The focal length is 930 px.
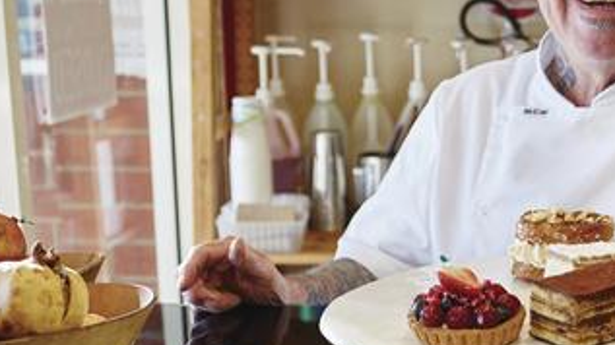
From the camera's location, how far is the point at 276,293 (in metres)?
1.13

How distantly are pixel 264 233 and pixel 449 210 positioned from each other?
72 centimetres

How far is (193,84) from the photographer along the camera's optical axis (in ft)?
6.89

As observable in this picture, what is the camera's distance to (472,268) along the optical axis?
3.51ft

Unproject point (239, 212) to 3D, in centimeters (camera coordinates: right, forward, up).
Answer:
(-15, 213, -9)

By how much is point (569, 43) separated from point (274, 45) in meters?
1.07

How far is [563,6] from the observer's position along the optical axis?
52.9 inches

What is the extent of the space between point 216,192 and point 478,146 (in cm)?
86

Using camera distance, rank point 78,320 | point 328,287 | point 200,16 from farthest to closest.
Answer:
point 200,16
point 328,287
point 78,320

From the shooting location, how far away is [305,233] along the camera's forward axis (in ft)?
7.20

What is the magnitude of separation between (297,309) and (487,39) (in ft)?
4.64

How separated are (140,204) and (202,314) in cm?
138

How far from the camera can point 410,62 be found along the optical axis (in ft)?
7.80

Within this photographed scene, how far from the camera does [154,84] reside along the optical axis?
232cm

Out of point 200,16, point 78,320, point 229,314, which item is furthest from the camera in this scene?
point 200,16

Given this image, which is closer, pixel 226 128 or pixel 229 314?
pixel 229 314

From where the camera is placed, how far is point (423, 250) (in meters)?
1.47

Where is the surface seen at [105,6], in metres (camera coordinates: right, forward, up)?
(-0.43, 2.08, 0.36)

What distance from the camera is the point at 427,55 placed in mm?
2374

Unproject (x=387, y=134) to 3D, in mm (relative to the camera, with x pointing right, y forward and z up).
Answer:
(199, 2313, 94)

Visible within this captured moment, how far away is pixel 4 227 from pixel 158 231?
1565 mm

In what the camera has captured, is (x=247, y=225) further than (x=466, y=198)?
Yes

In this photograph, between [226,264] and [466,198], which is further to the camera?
[466,198]
